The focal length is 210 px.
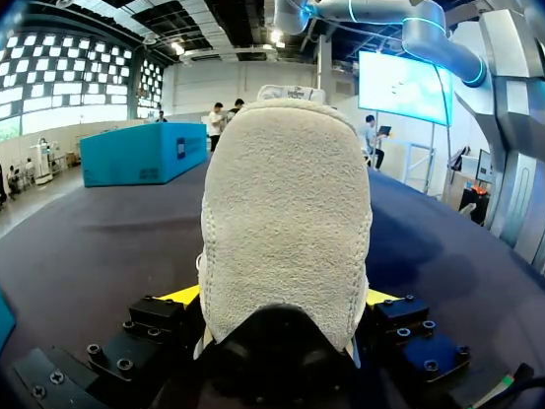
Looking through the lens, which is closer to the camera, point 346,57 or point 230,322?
point 230,322

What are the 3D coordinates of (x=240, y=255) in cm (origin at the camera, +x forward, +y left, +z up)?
(7.2, 1.1, -1.8)

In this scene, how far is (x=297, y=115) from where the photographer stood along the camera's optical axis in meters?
0.071

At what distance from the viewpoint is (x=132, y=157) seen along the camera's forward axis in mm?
400

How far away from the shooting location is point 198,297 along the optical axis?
9.2cm

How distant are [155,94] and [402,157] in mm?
7093

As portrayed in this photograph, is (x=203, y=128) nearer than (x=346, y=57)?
Yes

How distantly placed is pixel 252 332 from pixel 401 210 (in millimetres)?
354

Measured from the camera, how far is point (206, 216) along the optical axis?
0.076m

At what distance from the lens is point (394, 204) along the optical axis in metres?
0.352

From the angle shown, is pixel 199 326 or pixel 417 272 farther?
pixel 417 272

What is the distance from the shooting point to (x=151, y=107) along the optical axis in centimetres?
532.7

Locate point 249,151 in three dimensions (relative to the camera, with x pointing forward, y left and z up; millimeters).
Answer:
(72, 8, 19)

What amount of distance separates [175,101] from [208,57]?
1823mm

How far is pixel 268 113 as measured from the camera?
7.2 centimetres

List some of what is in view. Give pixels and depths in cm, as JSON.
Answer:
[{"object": "shoe", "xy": [287, 223], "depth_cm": 7.1}]

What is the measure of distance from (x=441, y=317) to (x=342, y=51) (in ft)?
19.840

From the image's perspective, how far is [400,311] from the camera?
0.065 m
